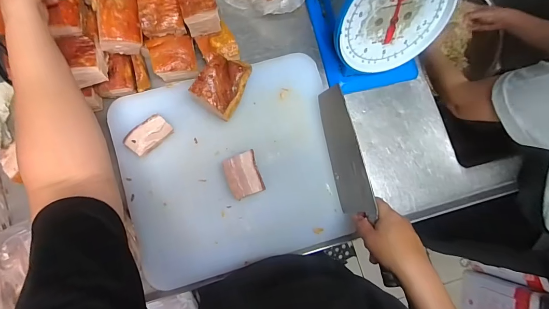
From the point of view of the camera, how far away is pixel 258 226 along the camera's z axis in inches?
22.36

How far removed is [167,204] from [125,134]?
13.9 centimetres

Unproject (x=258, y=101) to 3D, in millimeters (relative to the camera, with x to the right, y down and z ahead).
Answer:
(-32, -97, 596)

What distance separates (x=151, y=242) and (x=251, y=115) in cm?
28.3

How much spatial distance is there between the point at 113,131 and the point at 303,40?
0.410m

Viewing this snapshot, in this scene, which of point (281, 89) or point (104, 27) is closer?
point (104, 27)

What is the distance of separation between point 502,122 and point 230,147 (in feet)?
1.564

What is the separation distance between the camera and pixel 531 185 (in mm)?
634

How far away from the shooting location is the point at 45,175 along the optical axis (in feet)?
1.075

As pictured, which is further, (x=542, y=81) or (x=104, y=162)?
(x=542, y=81)

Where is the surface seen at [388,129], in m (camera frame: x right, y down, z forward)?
(0.219, -0.048, 0.659)

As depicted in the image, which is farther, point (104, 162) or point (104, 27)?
point (104, 27)

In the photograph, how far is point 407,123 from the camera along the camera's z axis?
26.15 inches

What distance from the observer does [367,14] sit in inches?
21.22

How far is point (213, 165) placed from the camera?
569mm

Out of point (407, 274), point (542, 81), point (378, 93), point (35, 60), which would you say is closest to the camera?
point (35, 60)

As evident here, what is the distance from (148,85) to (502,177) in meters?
0.692

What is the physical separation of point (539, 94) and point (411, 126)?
190 mm

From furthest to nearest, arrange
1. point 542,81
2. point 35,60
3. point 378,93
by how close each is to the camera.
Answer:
1. point 378,93
2. point 542,81
3. point 35,60

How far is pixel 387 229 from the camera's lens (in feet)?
1.592

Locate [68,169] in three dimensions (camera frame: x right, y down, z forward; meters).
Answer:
(-0.233, 0.017, 0.342)

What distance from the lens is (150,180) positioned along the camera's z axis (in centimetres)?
54.0

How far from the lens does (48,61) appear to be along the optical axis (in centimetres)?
37.5
